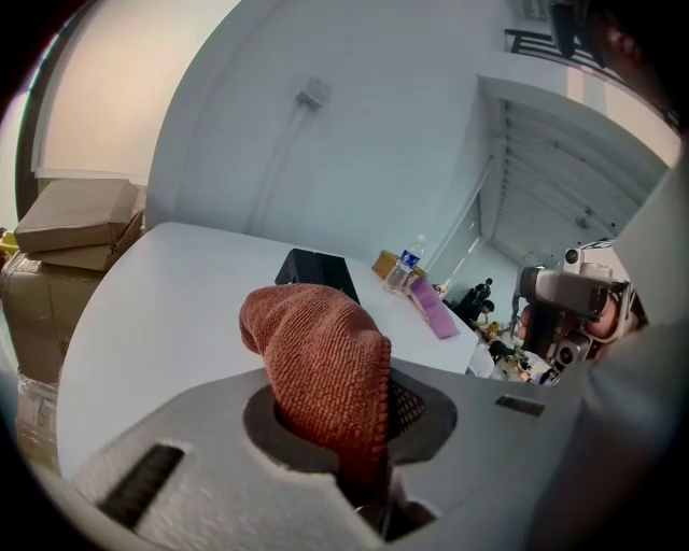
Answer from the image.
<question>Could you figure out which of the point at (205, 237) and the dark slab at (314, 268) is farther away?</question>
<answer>It would be the point at (205, 237).</answer>
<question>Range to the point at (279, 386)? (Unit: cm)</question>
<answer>Roughly 6.5 cm from the viewpoint.</answer>
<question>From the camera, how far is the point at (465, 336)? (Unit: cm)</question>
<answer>Maybe 57.4 cm.</answer>
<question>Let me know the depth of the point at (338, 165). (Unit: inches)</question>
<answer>That's 21.8 in.</answer>
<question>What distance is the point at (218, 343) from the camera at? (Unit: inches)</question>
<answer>Around 6.7 in.</answer>
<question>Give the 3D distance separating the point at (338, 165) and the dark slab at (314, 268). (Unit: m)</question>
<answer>Around 0.504 m.</answer>
